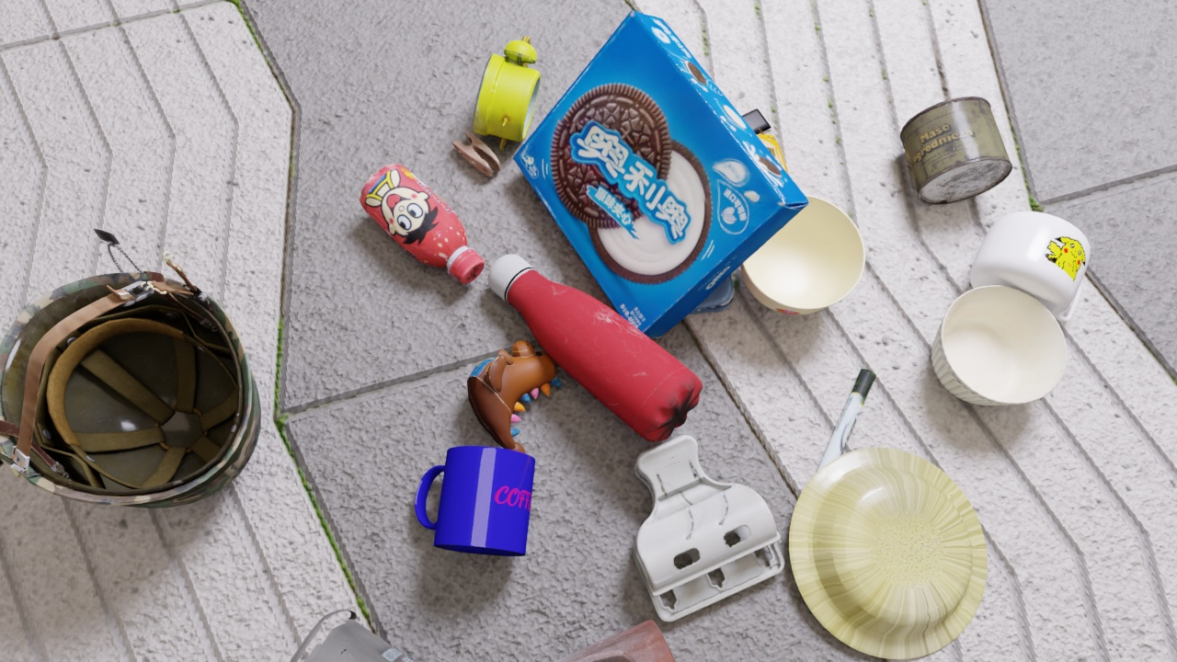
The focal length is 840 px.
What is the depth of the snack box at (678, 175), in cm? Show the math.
Endpoints: (573, 82), (730, 274)
Actual size ≈ 23.4 cm
Size in pixels = √((730 - 573)² + (274 - 82)²) = 248 px
Distance = focal length · actual size / size in pixels = 840 · 23.4 / 248 = 79.3 cm
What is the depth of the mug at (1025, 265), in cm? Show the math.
Endpoints: (983, 241), (1084, 278)
Actual size ≈ 10.4 cm
Size in pixels = √((1084 - 983)² + (278 - 241)²) = 108 px
Distance = focal length · actual size / size in pixels = 840 · 10.4 / 108 = 80.9 cm
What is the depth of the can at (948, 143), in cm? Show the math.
Endpoints: (936, 103), (971, 197)
Actual size ≈ 10.1 cm
Size in pixels = √((971 - 936)² + (197 - 103)²) = 100 px
Distance = focal length · actual size / size in pixels = 840 · 10.1 / 100 = 84.8 cm
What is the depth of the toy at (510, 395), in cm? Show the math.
Endpoints: (529, 343), (488, 434)
Actual size ≈ 9.3 cm
Size in pixels = √((529 - 488)² + (434 - 343)²) = 100 px
Distance = focal length · actual size / size in pixels = 840 · 9.3 / 100 = 78.1 cm
